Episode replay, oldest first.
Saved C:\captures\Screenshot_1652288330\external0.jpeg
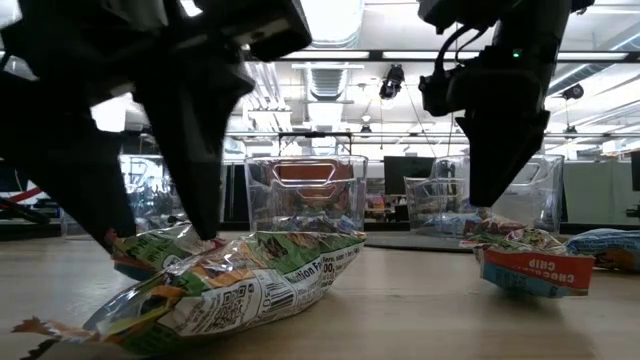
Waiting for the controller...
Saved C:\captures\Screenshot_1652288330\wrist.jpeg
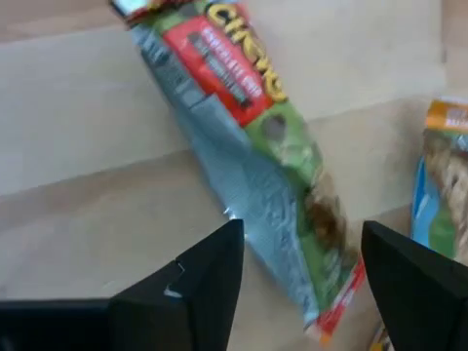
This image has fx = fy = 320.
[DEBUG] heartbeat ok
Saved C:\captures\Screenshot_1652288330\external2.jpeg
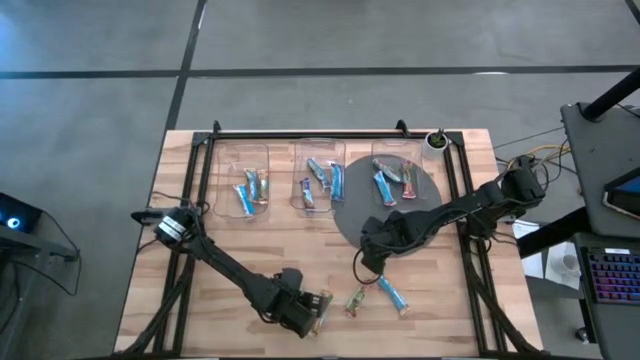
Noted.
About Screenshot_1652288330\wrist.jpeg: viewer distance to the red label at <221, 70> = 3.3 inches.
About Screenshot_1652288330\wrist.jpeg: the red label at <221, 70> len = 1.2 inches.
